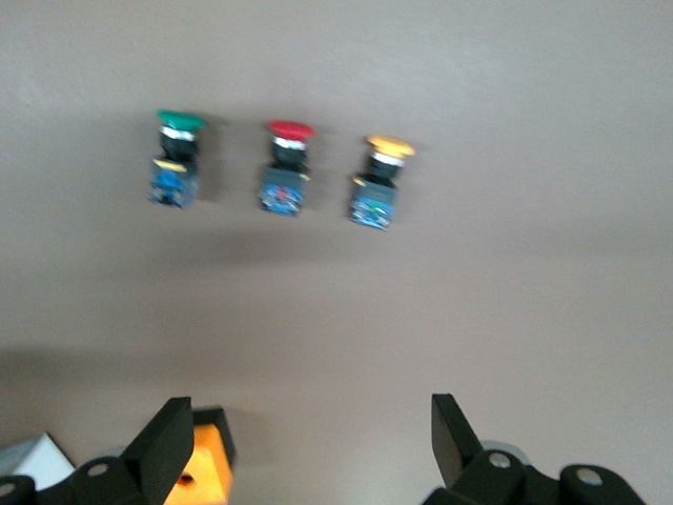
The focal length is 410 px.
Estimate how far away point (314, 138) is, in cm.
37.0
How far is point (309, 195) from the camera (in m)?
0.388
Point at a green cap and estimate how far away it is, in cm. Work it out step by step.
Pixel: (181, 121)
Edges: (159, 117), (202, 126)
Size in the image = √((202 - 159)² + (126 - 117)²) = 44 px
Real size ≈ 3.5 cm
Distance = focal length × real size / size in the image = 410 × 3.5 / 44 = 32.6 cm
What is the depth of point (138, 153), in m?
0.370
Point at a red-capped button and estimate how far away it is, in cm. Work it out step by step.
Pixel: (290, 130)
Edges: (271, 127), (312, 134)
Size in the image = √((312 - 271)² + (134 - 127)²) = 42 px
Real size ≈ 3.5 cm
Distance = focal length × real size / size in the image = 410 × 3.5 / 42 = 34.2 cm
